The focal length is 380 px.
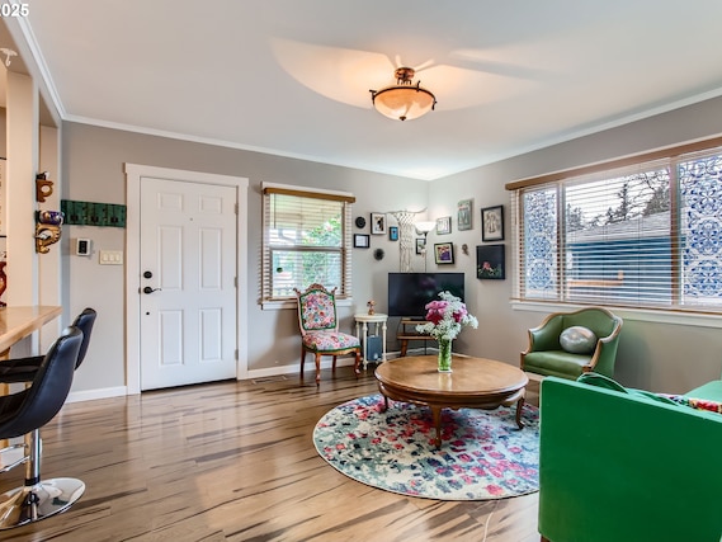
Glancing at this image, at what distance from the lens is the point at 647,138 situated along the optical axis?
3193 mm

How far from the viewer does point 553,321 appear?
3681 mm

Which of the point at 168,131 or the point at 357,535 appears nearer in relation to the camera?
the point at 357,535

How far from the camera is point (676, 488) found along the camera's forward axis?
118cm

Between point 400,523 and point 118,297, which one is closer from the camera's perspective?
point 400,523

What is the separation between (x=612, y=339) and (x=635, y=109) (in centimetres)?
194

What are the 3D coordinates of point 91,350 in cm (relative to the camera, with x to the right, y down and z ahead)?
(-248, 74, 366)

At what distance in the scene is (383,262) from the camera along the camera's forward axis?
17.1 ft

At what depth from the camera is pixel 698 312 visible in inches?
113

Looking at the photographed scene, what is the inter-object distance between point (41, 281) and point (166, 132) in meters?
1.73

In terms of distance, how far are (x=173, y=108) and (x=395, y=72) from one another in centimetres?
195

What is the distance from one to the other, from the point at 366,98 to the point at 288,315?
2.57 m

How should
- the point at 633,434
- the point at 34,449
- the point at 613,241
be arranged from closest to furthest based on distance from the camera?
1. the point at 633,434
2. the point at 34,449
3. the point at 613,241

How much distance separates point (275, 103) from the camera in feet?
10.3

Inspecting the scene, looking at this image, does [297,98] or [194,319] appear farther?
[194,319]

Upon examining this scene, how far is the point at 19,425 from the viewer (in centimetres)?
135

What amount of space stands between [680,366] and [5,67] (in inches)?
205

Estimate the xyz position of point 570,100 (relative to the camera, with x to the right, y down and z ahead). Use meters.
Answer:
(1.68, -1.36, 3.01)

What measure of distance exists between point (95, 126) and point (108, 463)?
116 inches

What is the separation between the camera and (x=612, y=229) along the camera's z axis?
136 inches

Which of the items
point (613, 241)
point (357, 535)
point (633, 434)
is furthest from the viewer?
point (613, 241)

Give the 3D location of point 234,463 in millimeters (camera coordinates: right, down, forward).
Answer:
(-791, 1208, 2444)

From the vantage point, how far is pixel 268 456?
2526 mm
